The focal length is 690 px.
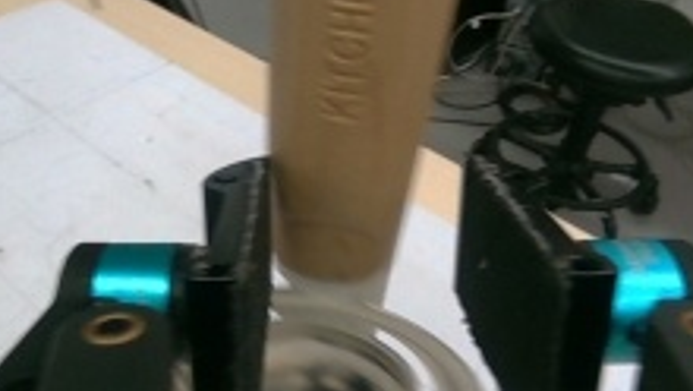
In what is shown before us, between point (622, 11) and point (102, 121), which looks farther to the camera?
point (622, 11)

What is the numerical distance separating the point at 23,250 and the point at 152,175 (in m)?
0.114

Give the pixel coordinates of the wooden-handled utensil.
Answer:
[370, 33]

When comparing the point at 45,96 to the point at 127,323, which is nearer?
the point at 127,323

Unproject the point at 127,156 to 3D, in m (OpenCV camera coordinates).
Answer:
(-0.178, -0.032, 0.543)

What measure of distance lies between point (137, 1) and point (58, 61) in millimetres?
175

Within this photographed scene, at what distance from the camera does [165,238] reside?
0.480 metres

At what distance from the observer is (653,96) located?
3.819ft

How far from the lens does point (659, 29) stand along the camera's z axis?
1.236 m

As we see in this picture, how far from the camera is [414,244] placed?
49.8 cm

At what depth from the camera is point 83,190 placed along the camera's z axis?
507 millimetres

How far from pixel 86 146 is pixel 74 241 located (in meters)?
0.109

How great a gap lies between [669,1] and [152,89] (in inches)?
69.66

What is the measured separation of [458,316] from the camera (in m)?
0.452

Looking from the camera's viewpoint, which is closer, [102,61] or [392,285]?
[392,285]

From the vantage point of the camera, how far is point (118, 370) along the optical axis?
0.193 ft

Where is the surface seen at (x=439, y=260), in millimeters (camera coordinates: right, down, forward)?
(64, 45, 489)

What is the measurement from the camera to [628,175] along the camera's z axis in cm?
149.7
